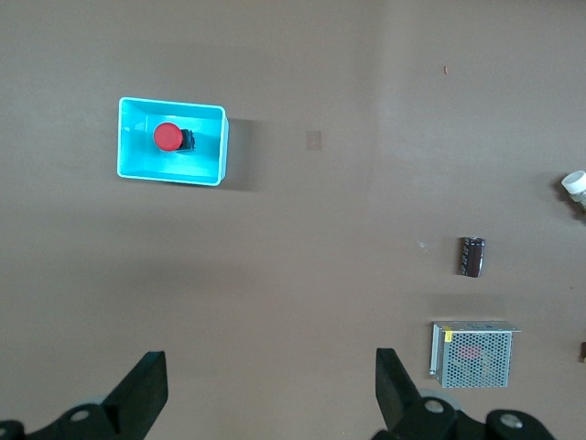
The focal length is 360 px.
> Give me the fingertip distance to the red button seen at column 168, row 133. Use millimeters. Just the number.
393
